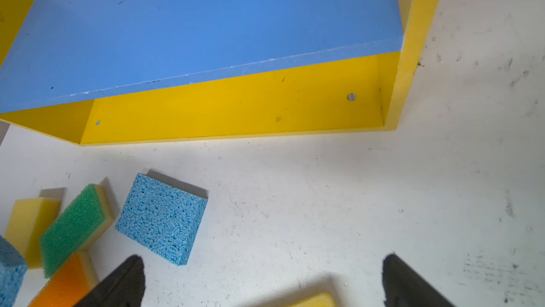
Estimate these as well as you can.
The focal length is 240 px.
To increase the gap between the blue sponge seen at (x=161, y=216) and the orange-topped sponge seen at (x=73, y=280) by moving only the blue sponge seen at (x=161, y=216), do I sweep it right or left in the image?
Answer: right
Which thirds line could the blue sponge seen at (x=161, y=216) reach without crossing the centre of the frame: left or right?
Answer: left
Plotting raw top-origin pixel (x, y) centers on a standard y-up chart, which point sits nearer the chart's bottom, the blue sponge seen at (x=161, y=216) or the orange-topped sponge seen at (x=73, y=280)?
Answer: the blue sponge
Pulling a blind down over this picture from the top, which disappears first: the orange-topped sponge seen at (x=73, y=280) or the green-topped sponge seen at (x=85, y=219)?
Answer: the green-topped sponge
